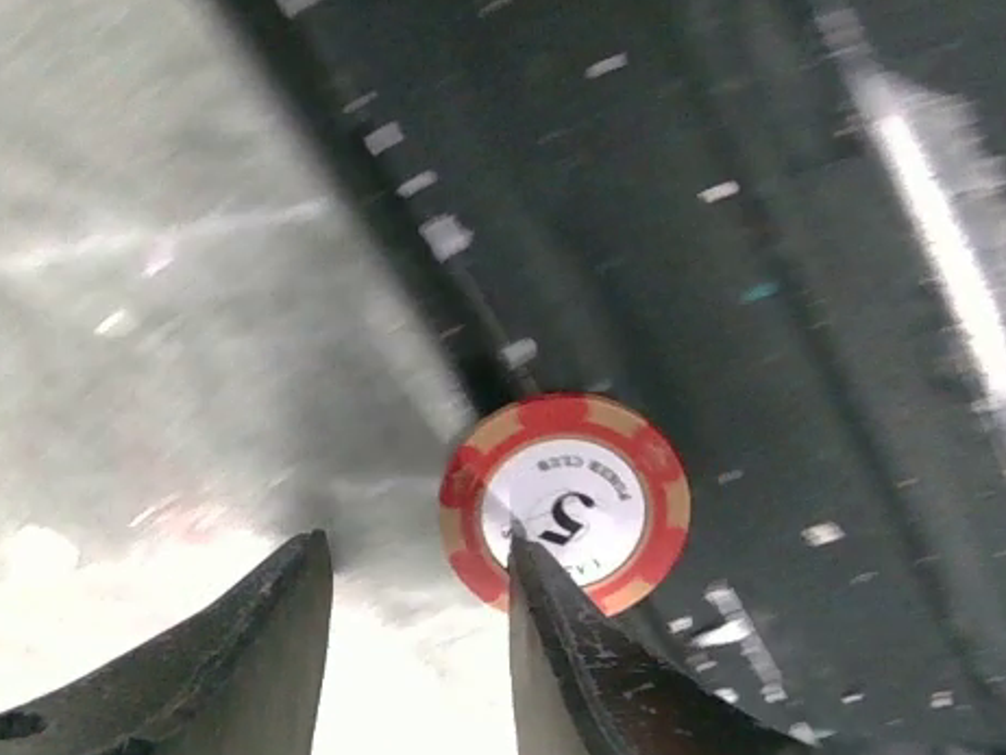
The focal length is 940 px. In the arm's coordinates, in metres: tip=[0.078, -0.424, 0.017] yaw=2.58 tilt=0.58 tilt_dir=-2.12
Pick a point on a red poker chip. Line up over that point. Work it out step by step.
Red poker chip: pixel (562, 466)
Going straight down, the gripper lands at: (418, 546)
Error right in the image ~ 0.023 m
Error up in the image ~ 0.016 m
Image right, in the arm's axes = (cos(yaw), sin(yaw)) = (cos(2.58), sin(2.58)) = (-0.846, 0.533)
Image up, in the arm's axes = (-sin(yaw), cos(yaw)) = (-0.533, -0.846)
Move = error right * image right + error up * image up = 0.023 * (-0.846, 0.533) + 0.016 * (-0.533, -0.846) = (-0.028, -0.001) m
Target = tip + move = (0.078, -0.424) + (-0.028, -0.001) = (0.050, -0.425) m
Length of the move = sqrt((-0.028)**2 + (-0.001)**2) = 0.028 m
Lined up already (within 0.02 m)? 0.028 >= 0.02, so no
